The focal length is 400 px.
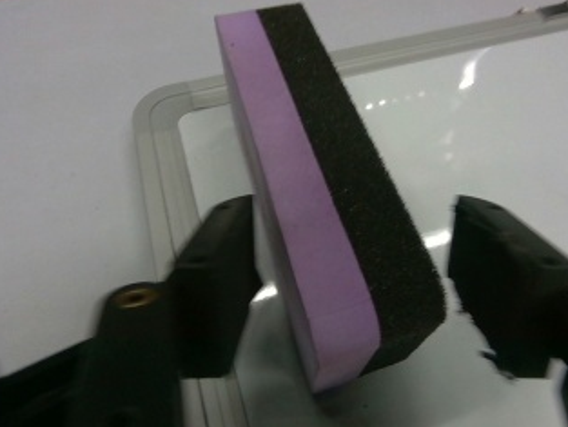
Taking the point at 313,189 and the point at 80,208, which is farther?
the point at 80,208

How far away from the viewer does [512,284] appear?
0.222ft

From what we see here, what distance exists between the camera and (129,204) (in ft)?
0.522

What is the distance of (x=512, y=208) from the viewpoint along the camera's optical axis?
13.9cm

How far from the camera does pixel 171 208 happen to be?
14.4cm

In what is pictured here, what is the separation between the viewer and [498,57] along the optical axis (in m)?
0.182

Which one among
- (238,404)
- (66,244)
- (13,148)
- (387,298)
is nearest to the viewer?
(387,298)

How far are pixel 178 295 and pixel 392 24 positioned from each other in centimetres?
19.8

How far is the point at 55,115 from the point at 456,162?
0.176 meters

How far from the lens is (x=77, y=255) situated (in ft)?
0.489

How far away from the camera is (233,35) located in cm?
10.4

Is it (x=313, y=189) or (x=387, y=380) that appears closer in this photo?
(x=313, y=189)

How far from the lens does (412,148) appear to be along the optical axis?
0.511 feet

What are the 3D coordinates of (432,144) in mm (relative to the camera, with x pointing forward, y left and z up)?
(156, -61, 28)

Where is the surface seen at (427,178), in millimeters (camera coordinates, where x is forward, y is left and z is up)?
(148, -55, 13)

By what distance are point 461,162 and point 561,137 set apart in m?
0.048

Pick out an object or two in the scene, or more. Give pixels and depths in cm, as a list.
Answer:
- whiteboard eraser (332, 193): 7.4 cm

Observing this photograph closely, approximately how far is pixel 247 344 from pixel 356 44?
0.159 m
